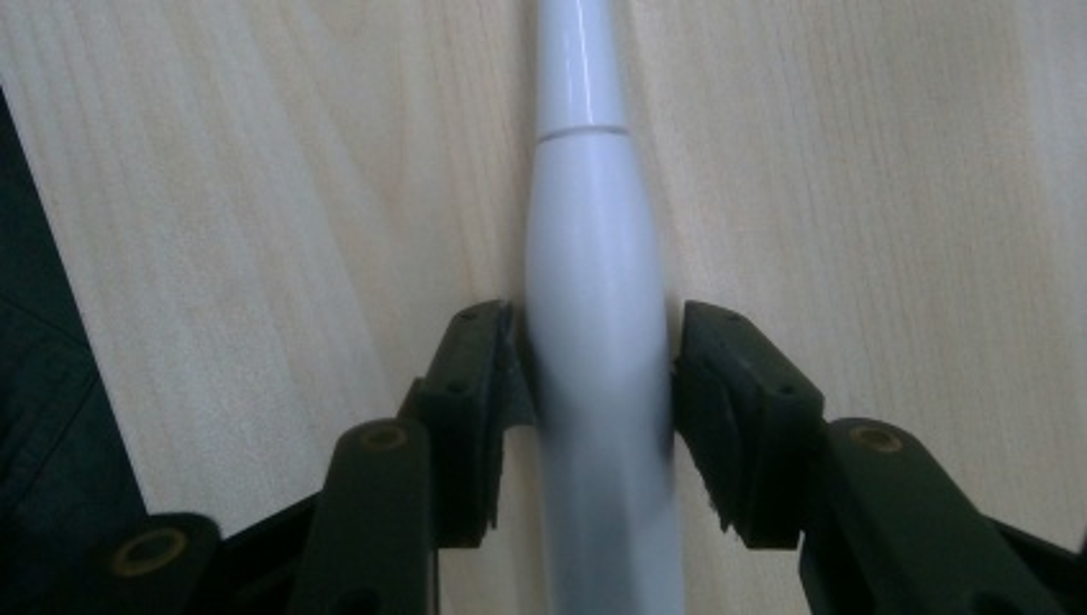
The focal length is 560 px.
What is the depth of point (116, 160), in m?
0.10
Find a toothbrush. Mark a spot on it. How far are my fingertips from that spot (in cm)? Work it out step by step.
Where the fingertips would meet: pixel (586, 339), depth ≈ 11.2 cm
Toothbrush: pixel (593, 288), depth ≈ 8.5 cm
Ahead = object depth − fingertip depth = 8.5 − 11.2 = -2.7 cm
Right of the fingertips ≈ -0.1 cm
Down from the fingertips ≈ -0.9 cm
Straight-line distance = √(ahead² + right² + down²) = √((-2.7)² + (-0.1)² + (-0.9)²) = 2.8 cm
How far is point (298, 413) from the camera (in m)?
0.11
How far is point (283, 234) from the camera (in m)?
0.11
